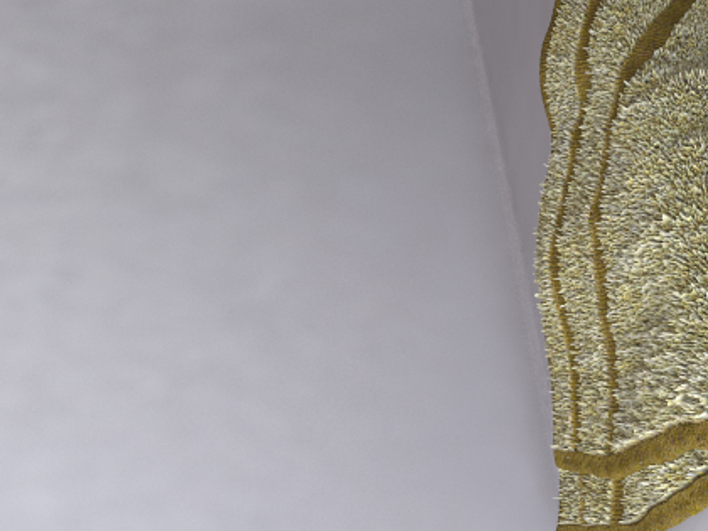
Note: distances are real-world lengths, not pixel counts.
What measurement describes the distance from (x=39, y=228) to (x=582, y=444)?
0.76 m

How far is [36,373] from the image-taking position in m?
1.63

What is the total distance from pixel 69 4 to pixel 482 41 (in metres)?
0.60

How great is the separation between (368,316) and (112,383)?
12.3 inches

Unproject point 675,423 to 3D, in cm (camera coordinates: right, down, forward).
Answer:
(24, 12, 114)

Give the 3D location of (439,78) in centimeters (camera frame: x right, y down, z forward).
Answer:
(12, -26, 211)

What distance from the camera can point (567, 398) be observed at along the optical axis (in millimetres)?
1401

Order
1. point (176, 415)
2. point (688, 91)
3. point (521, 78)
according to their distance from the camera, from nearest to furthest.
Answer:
point (688, 91), point (176, 415), point (521, 78)

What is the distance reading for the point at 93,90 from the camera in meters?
2.01

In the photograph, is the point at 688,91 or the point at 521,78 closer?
the point at 688,91

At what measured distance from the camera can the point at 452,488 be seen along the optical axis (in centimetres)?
158

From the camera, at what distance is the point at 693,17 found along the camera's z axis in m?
1.38

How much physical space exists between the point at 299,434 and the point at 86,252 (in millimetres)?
370

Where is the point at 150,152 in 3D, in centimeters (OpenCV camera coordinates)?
(-26, -15, 193)

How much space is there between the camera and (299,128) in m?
1.99

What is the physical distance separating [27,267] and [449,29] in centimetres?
77

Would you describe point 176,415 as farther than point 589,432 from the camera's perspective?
Yes

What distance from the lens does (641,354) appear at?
4.04 feet

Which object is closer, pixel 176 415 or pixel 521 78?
pixel 176 415

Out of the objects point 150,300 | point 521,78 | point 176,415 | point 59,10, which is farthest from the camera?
point 59,10

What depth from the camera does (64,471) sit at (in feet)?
5.04

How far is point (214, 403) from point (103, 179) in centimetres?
40

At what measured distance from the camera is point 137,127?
1963mm
